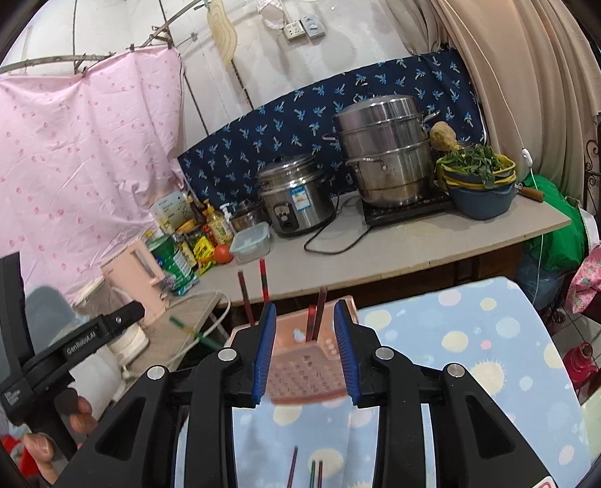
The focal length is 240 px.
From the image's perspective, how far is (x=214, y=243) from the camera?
1.033m

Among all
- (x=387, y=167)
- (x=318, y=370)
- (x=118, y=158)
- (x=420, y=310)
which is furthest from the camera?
(x=118, y=158)

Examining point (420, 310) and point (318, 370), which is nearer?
point (318, 370)

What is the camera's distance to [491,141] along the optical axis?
67.0cm

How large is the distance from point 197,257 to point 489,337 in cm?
103.0

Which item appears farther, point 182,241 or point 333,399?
point 182,241

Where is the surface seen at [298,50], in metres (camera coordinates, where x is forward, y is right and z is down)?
(0.857, -0.016, -0.910)

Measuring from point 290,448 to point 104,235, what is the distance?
0.876 metres

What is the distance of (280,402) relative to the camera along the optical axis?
34.2cm

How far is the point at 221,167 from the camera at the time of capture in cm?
110.4

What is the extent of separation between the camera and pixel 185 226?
1.040 m

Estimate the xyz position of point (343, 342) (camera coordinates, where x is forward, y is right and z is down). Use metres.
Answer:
(0.091, 0.018, 0.040)

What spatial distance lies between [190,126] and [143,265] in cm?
85.6

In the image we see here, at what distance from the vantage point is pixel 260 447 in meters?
0.273

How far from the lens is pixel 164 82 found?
876mm

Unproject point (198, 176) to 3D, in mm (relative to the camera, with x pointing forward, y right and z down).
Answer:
(1150, -538, -360)

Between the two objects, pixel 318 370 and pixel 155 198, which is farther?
pixel 155 198

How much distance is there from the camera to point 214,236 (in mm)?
1025

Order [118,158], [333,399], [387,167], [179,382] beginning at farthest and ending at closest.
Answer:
1. [118,158]
2. [387,167]
3. [333,399]
4. [179,382]

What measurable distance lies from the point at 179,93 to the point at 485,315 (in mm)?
1518

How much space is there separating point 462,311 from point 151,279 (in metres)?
0.827

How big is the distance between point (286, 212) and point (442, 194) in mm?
520

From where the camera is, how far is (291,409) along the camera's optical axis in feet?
1.079
